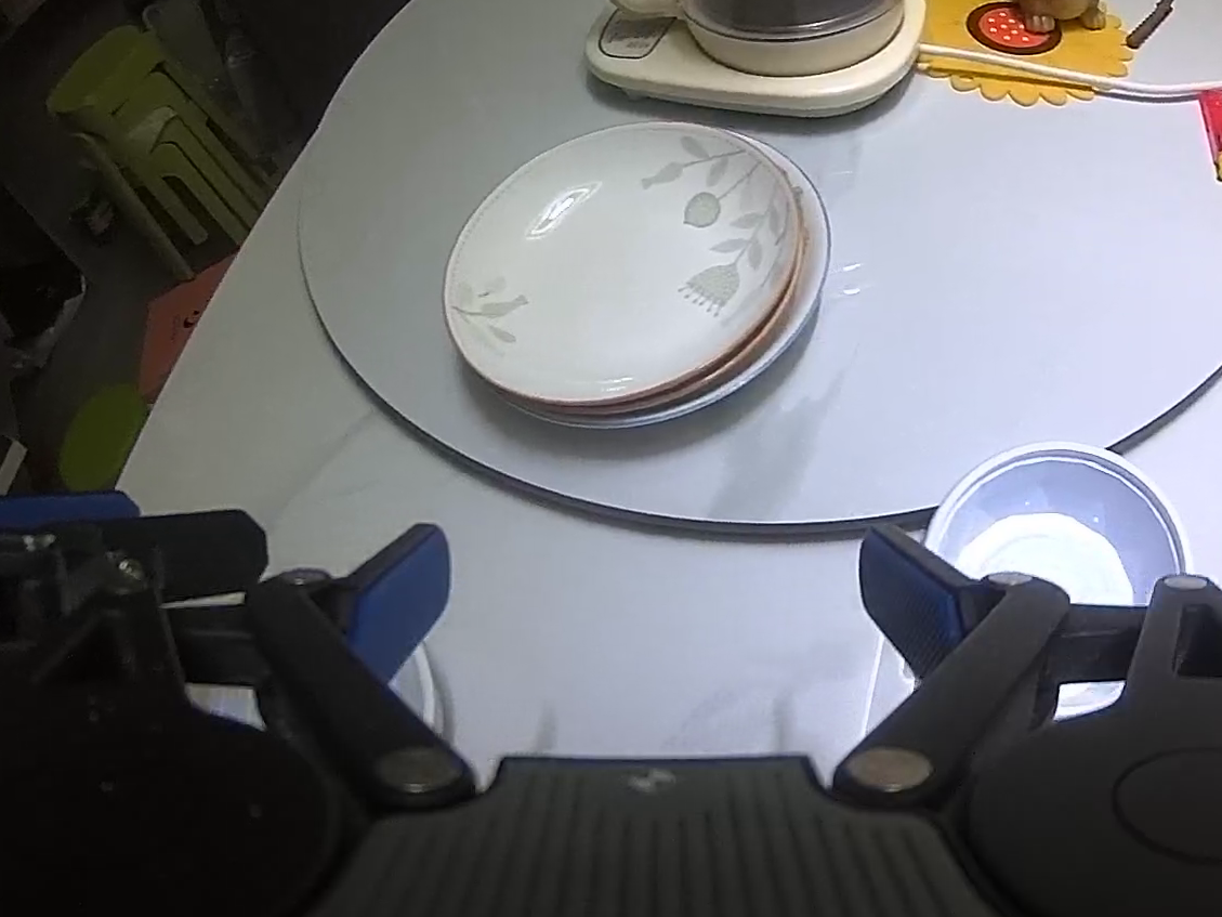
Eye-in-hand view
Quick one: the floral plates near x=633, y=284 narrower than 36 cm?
yes
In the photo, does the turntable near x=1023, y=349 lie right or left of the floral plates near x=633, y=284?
right
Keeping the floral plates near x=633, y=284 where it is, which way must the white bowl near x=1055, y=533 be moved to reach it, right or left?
left
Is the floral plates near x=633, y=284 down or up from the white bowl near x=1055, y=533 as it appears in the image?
up
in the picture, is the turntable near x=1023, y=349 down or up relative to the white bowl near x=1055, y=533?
up
